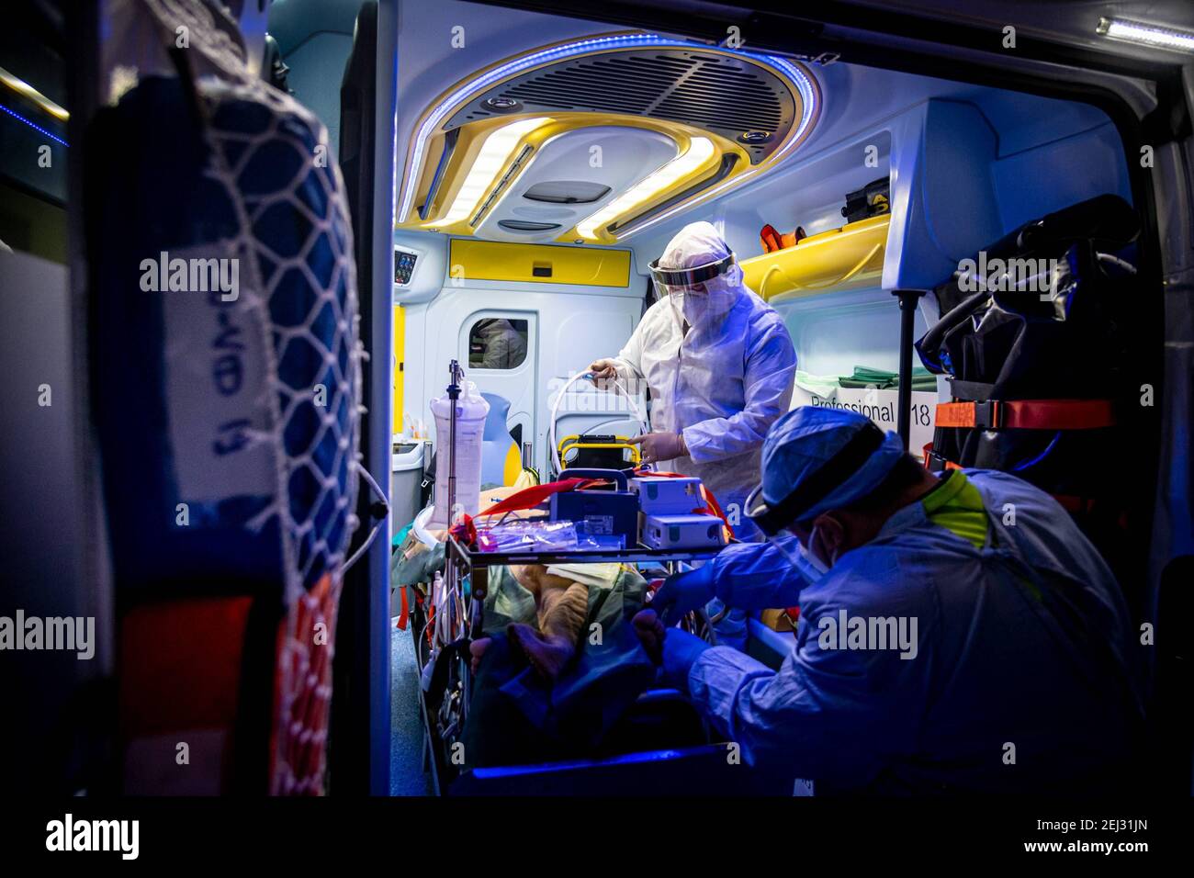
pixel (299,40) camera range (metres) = 1.35
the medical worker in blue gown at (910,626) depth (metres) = 1.15
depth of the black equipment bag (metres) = 1.52
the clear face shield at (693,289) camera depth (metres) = 2.25
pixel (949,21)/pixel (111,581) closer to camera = pixel (111,581)
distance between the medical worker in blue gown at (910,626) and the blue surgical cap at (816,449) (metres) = 0.31
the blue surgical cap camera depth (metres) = 1.28
